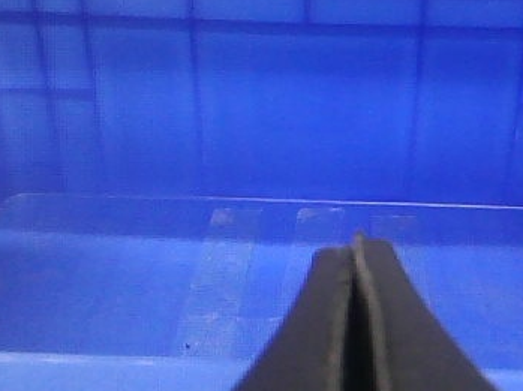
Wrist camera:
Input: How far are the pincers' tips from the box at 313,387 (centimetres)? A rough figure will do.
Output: Straight-line range from the fingertips to the box at 313,387: 4 centimetres.
